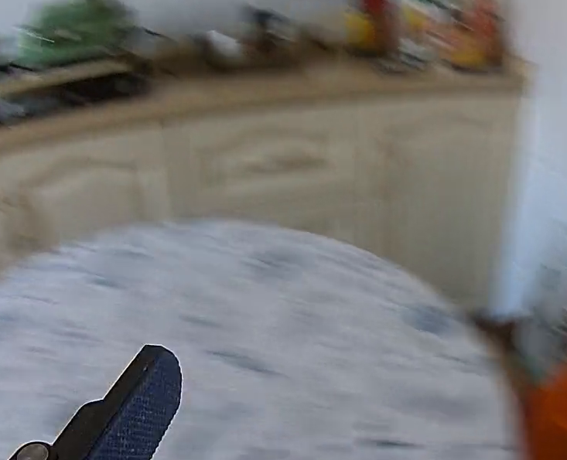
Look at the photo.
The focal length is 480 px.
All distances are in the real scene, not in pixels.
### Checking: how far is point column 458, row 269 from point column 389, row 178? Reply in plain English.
The vector from point column 458, row 269 to point column 389, row 178 has a length of 397 mm.

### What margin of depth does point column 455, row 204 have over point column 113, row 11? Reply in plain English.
The additional distance from the camera to point column 455, row 204, beyond point column 113, row 11, is 268 mm.

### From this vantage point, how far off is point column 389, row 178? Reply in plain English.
Point column 389, row 178 sits 1131 mm from the camera.

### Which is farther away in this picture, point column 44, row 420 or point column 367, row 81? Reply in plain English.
Seen from the camera, of point column 44, row 420 and point column 367, row 81 the further one is point column 367, row 81.

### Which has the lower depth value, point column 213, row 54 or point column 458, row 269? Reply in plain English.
Of point column 213, row 54 and point column 458, row 269, nearest the camera position is point column 213, row 54.

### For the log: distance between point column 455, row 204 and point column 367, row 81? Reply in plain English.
The estimated distance from point column 367, row 81 to point column 455, row 204 is 428 mm.

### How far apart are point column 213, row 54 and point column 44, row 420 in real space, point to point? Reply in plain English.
The segment joining point column 213, row 54 and point column 44, row 420 has a length of 923 mm.

